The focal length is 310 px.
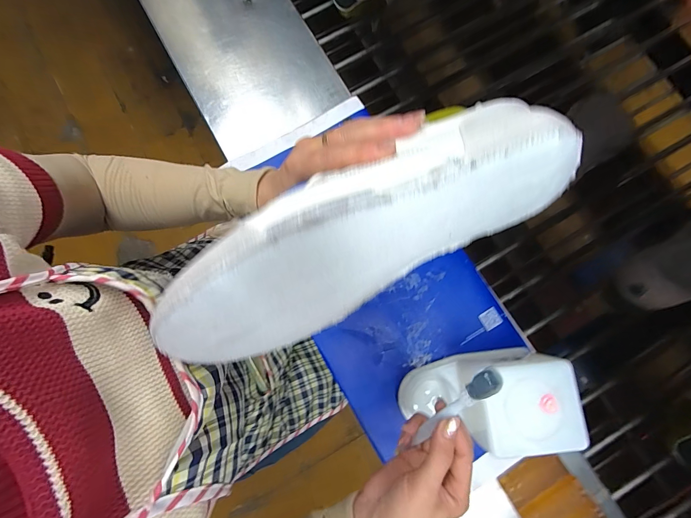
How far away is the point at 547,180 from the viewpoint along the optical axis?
20.5 cm

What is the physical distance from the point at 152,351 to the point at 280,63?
20.28 inches

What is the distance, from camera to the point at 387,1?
604mm

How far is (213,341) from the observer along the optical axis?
19.1 centimetres

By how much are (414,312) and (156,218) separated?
351 mm

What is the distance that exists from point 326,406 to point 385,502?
25.0cm

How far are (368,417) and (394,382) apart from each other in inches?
2.36

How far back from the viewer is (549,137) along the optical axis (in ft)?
0.603

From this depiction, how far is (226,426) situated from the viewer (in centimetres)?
23.7

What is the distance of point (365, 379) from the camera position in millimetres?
454

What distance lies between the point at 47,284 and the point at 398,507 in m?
0.296

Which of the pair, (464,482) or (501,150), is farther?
(464,482)

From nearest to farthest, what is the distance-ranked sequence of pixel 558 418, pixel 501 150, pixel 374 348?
pixel 501 150
pixel 558 418
pixel 374 348

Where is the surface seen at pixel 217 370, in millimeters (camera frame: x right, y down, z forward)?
(-92, 80, 227)

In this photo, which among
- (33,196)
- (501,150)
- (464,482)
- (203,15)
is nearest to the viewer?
(501,150)

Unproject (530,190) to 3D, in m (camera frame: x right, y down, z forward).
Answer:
(0.121, -0.045, 0.205)

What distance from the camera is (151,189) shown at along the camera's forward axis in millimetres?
317

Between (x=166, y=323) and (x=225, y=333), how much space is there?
1.26 inches

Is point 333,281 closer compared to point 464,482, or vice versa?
point 333,281

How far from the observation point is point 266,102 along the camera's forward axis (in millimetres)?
542

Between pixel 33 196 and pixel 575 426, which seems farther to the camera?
pixel 575 426

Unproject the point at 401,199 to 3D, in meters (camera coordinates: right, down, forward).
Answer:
(0.030, -0.032, 0.171)

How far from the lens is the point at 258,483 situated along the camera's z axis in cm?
110.1
